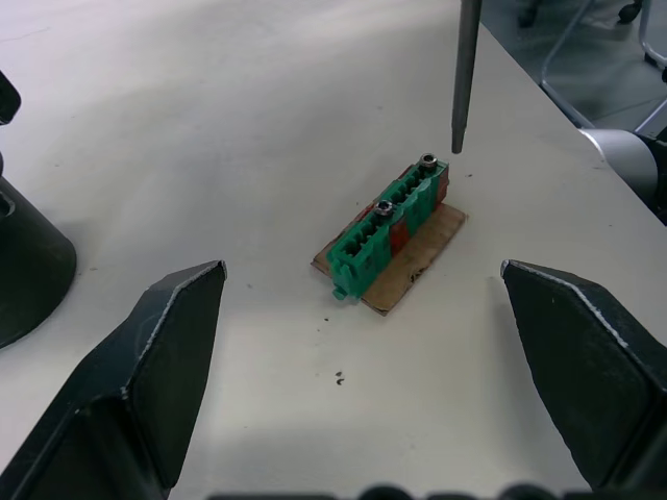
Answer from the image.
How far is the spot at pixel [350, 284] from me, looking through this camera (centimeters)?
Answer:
Roughly 10.8 centimeters.
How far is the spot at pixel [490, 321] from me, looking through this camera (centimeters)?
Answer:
Roughly 10.5 centimeters.
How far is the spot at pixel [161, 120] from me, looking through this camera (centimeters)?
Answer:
Roughly 18.4 centimeters.
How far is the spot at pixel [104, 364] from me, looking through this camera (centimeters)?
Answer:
Roughly 6.1 centimeters.
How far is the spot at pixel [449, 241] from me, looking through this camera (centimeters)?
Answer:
Roughly 12.2 centimeters.
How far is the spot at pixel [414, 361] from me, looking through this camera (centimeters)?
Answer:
Roughly 10.2 centimeters.
